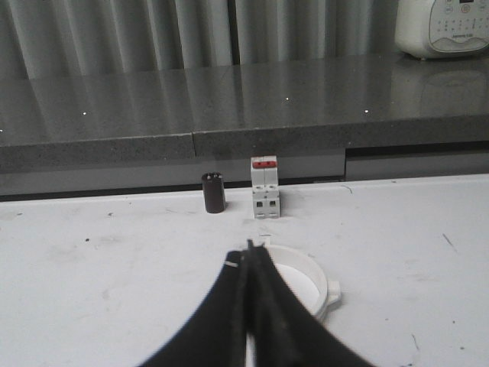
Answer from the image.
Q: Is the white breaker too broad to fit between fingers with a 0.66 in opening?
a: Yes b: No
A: a
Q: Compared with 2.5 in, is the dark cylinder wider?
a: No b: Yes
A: a
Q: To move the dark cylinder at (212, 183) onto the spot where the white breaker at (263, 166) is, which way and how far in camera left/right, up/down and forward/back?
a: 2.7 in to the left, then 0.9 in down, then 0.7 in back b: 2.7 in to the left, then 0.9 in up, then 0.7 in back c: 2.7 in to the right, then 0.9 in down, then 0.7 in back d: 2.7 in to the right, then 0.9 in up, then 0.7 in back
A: d
